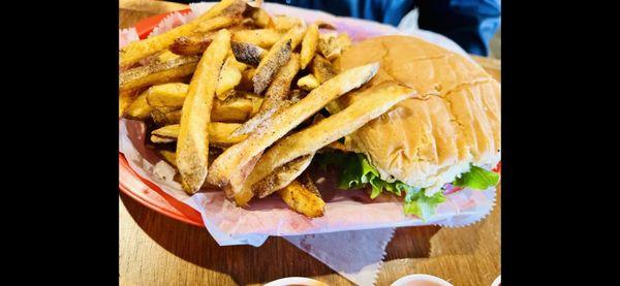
- depth reading for point (424,193): 0.400 m
- depth at the green lettuce near (371,178): 0.396 m
- range to the tan bread crust near (432,119): 0.396 m
- the french fries near (328,130) distance to camera: 0.367 m
- depth at point (274,119): 0.367 m
- camera depth of point (402,210): 0.399 m
- camera-to-point (470,195) distance: 0.422 m
